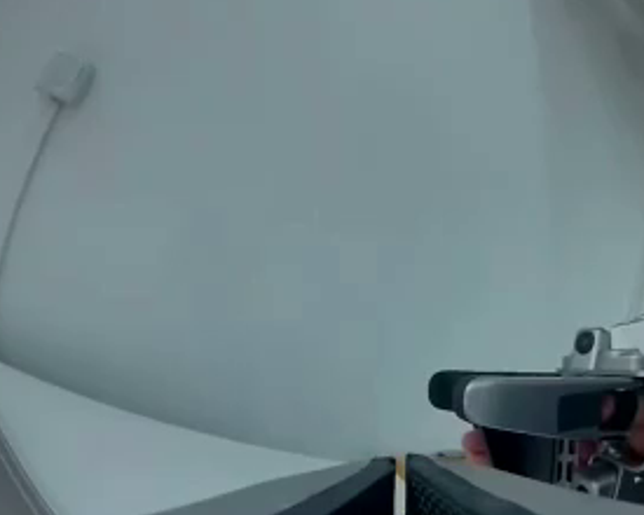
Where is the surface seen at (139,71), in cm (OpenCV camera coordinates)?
(-37.1, -37.0, 64.7)

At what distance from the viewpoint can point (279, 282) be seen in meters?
0.744

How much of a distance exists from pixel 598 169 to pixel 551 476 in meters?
1.337

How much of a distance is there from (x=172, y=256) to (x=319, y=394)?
0.436 metres

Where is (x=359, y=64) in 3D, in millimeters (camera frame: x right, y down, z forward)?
(76, -451, 771)

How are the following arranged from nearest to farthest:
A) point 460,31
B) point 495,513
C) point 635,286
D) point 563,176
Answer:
point 495,513 < point 460,31 < point 563,176 < point 635,286

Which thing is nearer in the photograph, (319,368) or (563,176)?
(319,368)

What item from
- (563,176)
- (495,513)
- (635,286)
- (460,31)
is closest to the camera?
(495,513)

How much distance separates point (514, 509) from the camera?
0.060m

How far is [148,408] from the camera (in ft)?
2.194

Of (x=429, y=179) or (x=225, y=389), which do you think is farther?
(x=429, y=179)

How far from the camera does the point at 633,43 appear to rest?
106.7 cm

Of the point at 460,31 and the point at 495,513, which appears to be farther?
the point at 460,31

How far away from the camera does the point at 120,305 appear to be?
0.654 m

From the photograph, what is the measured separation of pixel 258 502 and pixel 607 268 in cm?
153.2

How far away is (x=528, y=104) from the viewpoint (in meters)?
0.930

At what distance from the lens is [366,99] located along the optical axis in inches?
30.69

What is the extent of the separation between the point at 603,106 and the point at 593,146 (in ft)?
0.657

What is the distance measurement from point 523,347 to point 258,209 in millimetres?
887

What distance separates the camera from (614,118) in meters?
1.086

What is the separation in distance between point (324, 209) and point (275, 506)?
71.2 cm

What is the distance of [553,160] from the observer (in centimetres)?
97.5

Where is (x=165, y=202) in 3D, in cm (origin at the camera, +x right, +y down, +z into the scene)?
(-30.4, -10.8, 67.3)
